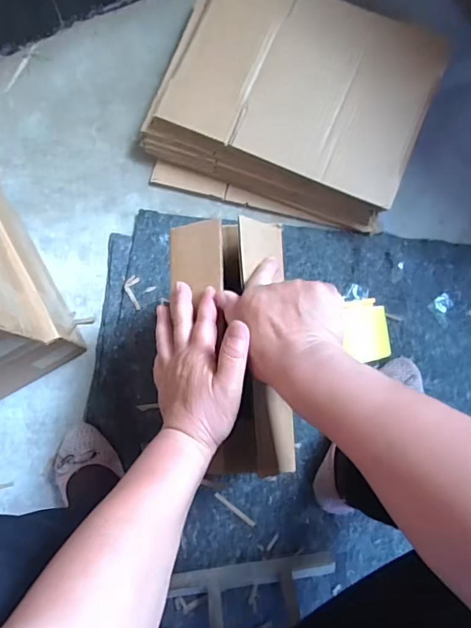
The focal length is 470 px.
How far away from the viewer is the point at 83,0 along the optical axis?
0.813m

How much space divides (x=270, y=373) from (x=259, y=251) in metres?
0.151

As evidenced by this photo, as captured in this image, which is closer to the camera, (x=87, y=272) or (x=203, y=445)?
(x=203, y=445)

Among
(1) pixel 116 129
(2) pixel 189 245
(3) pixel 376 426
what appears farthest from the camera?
(1) pixel 116 129

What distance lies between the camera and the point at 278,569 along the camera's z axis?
0.630 m

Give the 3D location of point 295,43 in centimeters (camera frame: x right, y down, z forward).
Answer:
(9.4, -42.5, 76.8)

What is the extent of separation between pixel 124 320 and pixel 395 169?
0.463 meters

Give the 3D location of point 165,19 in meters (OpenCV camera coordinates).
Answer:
(-0.120, -0.503, 0.832)

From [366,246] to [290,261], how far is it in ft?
0.397

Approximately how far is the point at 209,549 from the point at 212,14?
81.5 cm

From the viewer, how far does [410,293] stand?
2.413 feet

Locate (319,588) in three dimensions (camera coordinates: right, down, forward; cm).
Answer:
(11.9, 38.8, 64.0)

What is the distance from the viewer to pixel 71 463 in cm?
64.1

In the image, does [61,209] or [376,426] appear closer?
[376,426]

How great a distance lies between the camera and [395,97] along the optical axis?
726mm

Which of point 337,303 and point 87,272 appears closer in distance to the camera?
point 337,303

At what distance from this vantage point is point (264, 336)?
0.383m

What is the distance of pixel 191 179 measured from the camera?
0.789m

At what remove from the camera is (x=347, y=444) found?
0.310 metres

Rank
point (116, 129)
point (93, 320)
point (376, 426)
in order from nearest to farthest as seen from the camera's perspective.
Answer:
point (376, 426) < point (93, 320) < point (116, 129)

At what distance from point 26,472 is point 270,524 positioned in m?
0.374

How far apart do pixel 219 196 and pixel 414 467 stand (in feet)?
1.981

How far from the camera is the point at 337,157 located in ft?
2.361
